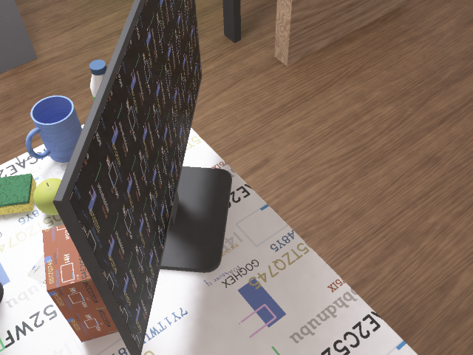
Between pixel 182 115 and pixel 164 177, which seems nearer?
pixel 164 177

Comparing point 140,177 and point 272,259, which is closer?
point 140,177

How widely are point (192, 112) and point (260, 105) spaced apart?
3.565 ft

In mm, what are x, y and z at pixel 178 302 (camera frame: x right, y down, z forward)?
(-92, 198, 809)

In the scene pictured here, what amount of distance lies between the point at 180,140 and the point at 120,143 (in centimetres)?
32.5

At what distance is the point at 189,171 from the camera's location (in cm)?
96.4

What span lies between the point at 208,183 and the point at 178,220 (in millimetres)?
97

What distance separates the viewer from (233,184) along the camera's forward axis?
0.956 meters

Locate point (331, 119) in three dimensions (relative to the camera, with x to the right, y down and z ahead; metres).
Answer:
(0.364, -0.222, 1.946)

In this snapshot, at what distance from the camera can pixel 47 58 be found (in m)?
2.216

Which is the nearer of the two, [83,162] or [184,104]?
[83,162]

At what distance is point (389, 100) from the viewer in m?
2.008

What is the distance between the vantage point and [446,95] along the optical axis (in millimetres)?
2018

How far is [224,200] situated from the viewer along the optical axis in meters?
0.921

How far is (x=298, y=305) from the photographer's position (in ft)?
2.628

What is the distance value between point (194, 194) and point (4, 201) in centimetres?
33.6

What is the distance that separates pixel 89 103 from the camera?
2.026 meters

